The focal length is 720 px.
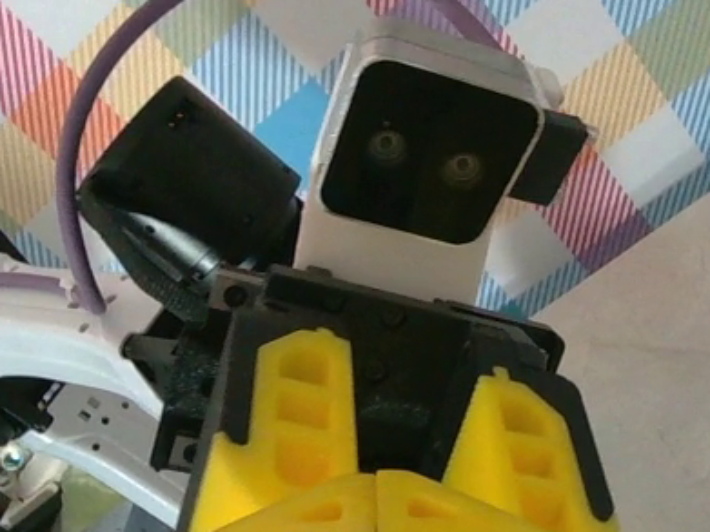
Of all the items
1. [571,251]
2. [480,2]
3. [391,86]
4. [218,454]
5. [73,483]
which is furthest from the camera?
[73,483]

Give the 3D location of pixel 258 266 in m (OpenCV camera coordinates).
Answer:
(-0.033, 0.000, 0.245)

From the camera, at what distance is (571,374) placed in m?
0.67

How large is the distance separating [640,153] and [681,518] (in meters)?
0.41

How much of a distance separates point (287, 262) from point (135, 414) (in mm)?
303

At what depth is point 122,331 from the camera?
341 millimetres

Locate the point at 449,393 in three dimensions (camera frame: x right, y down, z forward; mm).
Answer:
(24, 32, 181)

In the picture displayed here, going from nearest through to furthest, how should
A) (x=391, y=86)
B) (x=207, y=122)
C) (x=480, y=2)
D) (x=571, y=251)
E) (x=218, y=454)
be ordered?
(x=218, y=454) < (x=391, y=86) < (x=207, y=122) < (x=480, y=2) < (x=571, y=251)

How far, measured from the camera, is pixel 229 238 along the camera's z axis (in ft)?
0.79

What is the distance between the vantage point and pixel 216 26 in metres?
0.68

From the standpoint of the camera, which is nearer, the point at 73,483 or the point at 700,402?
the point at 700,402

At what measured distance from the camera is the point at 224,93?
71.2 cm

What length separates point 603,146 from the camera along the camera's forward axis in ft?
2.48

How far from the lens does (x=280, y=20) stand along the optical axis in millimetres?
682

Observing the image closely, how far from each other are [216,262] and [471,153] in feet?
0.36

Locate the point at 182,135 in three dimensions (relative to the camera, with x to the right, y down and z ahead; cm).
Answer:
(-5.7, -4.3, 23.5)

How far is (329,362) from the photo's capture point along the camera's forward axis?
14.8 centimetres

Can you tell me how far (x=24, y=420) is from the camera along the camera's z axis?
0.47 meters

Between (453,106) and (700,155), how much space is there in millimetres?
708

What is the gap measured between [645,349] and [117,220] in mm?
517

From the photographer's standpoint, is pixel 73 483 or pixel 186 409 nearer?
pixel 186 409

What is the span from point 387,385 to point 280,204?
0.09 meters

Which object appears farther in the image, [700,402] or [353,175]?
[700,402]
